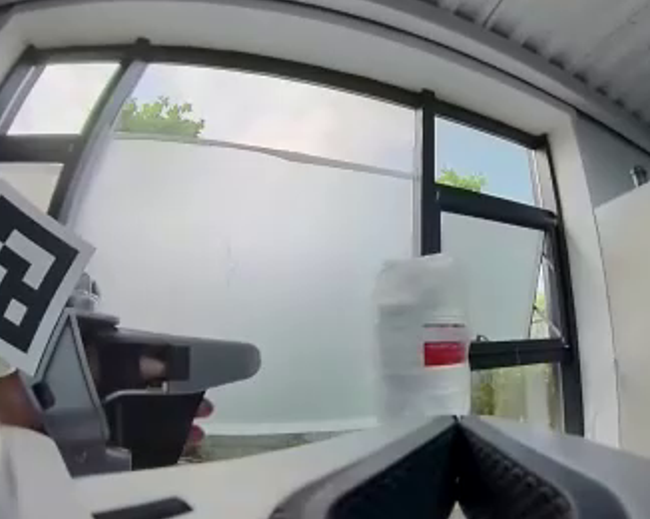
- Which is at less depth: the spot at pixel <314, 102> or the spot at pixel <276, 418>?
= spot at pixel <276, 418>
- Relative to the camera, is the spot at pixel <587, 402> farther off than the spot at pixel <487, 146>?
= no
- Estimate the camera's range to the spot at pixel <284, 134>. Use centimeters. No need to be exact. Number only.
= 156
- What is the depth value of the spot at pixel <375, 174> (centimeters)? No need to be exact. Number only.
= 153
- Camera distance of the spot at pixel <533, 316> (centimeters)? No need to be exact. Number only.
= 143
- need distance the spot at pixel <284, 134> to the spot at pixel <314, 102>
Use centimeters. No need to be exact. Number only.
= 27
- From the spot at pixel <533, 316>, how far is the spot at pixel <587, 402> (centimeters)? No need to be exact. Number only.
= 59
